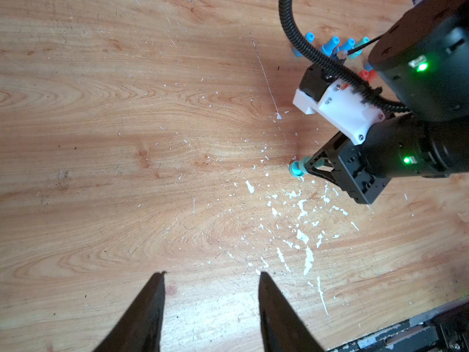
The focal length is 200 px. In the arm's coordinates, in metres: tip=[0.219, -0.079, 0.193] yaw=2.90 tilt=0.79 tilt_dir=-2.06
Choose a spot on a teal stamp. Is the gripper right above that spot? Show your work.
Teal stamp: pixel (297, 170)
Going straight down, the gripper lands at: (176, 251)
Error right in the image ≈ 0.194 m
Error up in the image ≈ 0.115 m
Image right, in the arm's axes = (cos(yaw), sin(yaw)) = (cos(2.90), sin(2.90)) = (-0.971, 0.239)
Image up, in the arm's axes = (-sin(yaw), cos(yaw)) = (-0.239, -0.971)
Move = error right * image right + error up * image up = 0.194 * (-0.971, 0.239) + 0.115 * (-0.239, -0.971) = (-0.216, -0.065) m
New position = tip + move = (0.219, -0.079) + (-0.216, -0.065) = (0.003, -0.144) m
Distance to move = sqrt((-0.216)^2 + (-0.065)^2) = 0.226 m
Lined up (within 0.02 m)? 0.226 >= 0.02, so no
